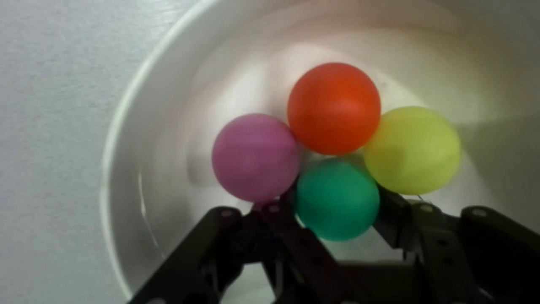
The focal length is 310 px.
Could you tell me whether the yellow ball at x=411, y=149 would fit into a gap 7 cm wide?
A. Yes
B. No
A.
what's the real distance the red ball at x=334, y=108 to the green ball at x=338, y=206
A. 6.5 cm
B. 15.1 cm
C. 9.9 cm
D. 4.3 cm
D.
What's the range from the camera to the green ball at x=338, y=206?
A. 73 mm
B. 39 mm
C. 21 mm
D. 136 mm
D.
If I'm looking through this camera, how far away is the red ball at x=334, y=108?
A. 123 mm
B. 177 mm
A.
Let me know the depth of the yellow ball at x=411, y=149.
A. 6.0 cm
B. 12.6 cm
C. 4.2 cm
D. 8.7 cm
B.
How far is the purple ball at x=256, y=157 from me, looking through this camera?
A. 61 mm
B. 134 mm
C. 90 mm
B.
